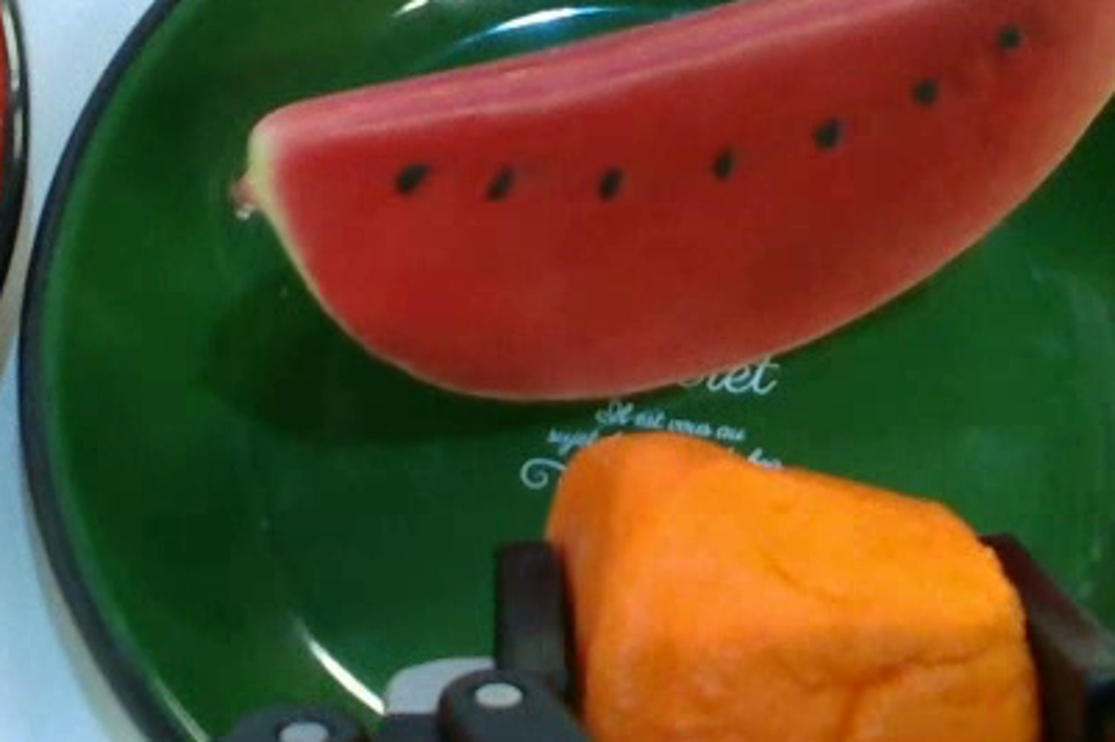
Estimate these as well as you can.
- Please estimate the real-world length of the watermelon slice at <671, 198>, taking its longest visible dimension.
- Roughly 139 mm at its longest.
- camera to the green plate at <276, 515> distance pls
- That's 310 mm.
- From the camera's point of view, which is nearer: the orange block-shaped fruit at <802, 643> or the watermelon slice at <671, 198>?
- Pretty sure it's the orange block-shaped fruit.
